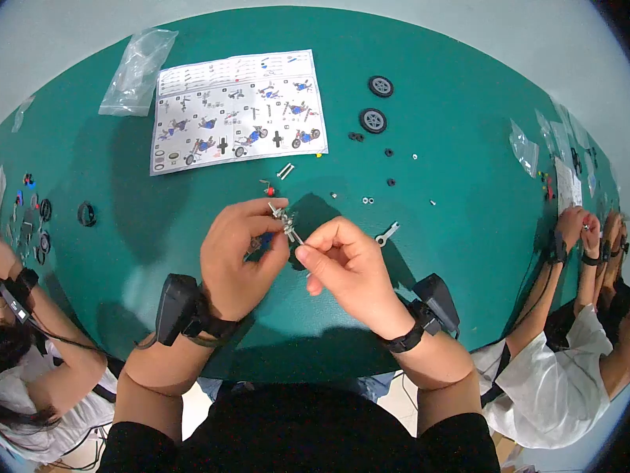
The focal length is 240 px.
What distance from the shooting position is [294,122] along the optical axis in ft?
0.920

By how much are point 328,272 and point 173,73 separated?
1.123ft

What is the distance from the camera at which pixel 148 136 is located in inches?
9.87

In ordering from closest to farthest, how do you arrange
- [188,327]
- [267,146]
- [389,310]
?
[188,327] < [389,310] < [267,146]

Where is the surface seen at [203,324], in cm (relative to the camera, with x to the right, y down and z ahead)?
(-10.3, 8.4, 20.1)

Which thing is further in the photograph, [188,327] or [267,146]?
[267,146]

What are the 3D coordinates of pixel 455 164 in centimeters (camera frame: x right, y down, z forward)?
(21.3, -10.5, 30.8)

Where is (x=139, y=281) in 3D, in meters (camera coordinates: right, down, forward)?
(-0.232, 0.062, 0.257)

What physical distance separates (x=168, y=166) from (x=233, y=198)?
0.324 ft

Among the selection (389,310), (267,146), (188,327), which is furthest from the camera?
(267,146)

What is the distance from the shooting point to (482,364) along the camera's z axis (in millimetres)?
473

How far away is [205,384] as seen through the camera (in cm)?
40.8

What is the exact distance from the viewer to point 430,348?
0.770ft

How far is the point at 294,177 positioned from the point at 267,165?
3.6cm

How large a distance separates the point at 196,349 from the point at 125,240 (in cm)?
17.3

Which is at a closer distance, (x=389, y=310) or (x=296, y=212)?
(x=389, y=310)

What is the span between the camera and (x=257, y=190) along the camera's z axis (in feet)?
0.903

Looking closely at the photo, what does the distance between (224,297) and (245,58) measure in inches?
12.38

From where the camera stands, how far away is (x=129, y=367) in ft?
0.682

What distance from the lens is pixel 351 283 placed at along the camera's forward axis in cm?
21.3

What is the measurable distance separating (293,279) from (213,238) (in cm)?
12.0

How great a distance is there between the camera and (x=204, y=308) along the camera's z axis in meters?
0.197
